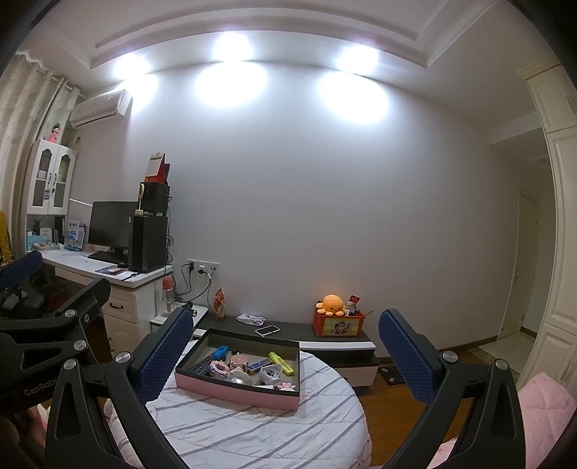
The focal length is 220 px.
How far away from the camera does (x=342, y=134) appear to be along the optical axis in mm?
1524

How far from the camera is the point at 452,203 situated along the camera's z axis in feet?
5.270

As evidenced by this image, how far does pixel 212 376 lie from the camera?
449 millimetres

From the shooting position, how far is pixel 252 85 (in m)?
1.462

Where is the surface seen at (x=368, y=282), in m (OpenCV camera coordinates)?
(0.648, 0.275, 1.611)

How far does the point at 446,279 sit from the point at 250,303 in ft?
5.798

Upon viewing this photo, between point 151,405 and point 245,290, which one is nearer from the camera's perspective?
point 151,405

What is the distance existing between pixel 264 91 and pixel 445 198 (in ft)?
5.992

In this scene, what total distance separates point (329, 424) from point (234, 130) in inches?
68.83

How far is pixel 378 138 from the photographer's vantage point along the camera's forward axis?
153.9 cm

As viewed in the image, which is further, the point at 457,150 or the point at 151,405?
the point at 457,150

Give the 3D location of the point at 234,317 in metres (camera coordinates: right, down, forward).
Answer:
(-0.366, 0.519, 1.550)

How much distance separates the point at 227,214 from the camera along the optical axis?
1.527m

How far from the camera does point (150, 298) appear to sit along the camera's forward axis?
1.189 metres

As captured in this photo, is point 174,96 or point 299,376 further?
point 174,96

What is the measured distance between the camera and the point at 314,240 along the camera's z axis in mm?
1568

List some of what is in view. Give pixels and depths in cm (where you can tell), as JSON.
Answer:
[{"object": "blue toy", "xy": [221, 350], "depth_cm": 58.1}, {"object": "striped round worktop", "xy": [252, 433], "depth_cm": 30.3}, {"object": "tray", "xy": [236, 391], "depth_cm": 38.6}, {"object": "yellow highlighter", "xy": [278, 359]}]

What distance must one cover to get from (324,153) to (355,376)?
5.171 ft
